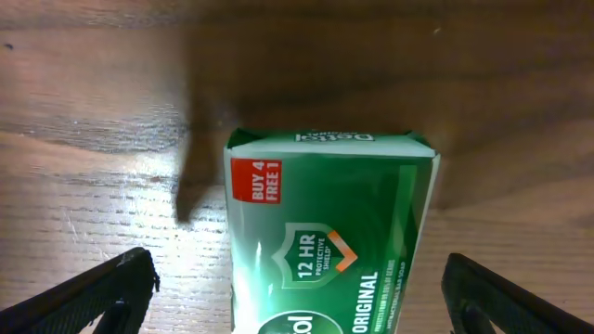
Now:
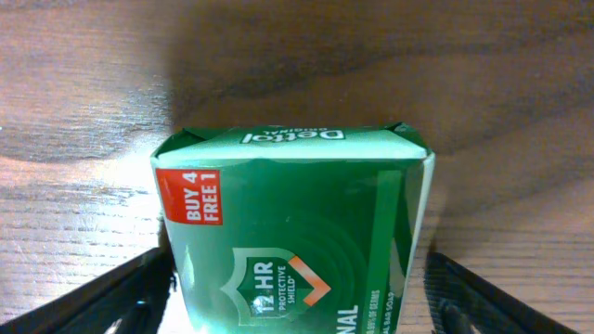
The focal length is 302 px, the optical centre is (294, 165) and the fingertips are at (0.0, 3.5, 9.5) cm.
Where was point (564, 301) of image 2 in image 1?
[535, 282]
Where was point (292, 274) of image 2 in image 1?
[329, 245]
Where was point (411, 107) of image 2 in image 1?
[416, 120]
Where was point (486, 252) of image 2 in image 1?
[473, 240]
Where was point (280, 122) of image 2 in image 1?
[313, 128]
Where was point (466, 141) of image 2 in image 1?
[459, 148]
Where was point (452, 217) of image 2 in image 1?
[445, 209]
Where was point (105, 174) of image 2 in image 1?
[160, 165]
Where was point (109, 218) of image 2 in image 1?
[158, 203]
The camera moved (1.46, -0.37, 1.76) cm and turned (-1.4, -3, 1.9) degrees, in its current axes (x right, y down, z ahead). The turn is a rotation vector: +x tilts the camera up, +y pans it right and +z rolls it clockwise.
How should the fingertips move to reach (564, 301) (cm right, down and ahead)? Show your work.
In image 1: (535, 282)
Lens distortion: small
With the camera's turn undone = (535, 282) rotated by (1.4, 3, -1.9) degrees = (563, 270)
Shift in y = 270 − 301 = -31 px
Pixels from centre = 270 − 165 = 105 px
Depth = (focal length × move down − pixels from centre × move ahead) / shift = (302 × (-0.37) − 105 × 1.76) / (-31) = (-111.74 − 184.8) / (-31) = -296.54 / (-31) = 9.6 cm
Right of the camera = (x − centre x) × depth / focal length = (564 − 294) × 9.6 / 302 = 8.6 cm
Down from the camera = (y − centre y) × depth / focal length = (301 − 165) × 9.6 / 302 = 4.3 cm
Offset = (right, down, depth) − fingertips = (8.6, 4.3, 9.6) − (0.0, 3.5, 9.5) = (8.6, 0.8, 0.1) cm
Between the fingers? no
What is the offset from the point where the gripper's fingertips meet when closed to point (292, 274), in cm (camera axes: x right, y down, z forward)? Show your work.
In image 1: (329, 245)
Lens distortion: small
With the camera's turn undone = (329, 245) rotated by (1.4, 3, -1.9) degrees = (347, 236)
Shift in x = 347 − 292 = 55 px
Pixels from centre = 347 − 294 = 53 px
Depth = (focal length × move right − pixels from centre × move ahead) / shift = (302 × 1.46 − 53 × 1.76) / 55 = (440.92 − 93.28) / 55 = 347.64 / 55 = 6.3 cm
Right of the camera = (x − centre x) × depth / focal length = (292 − 294) × 6.3 / 302 = 0.0 cm
Down from the camera = (y − centre y) × depth / focal length = (274 − 165) × 6.3 / 302 = 2.3 cm
Offset = (right, down, depth) − fingertips = (0.0, 2.3, 6.3) − (0.0, 3.5, 9.5) = (0.0, -1.2, -3.2) cm
Between the fingers? no
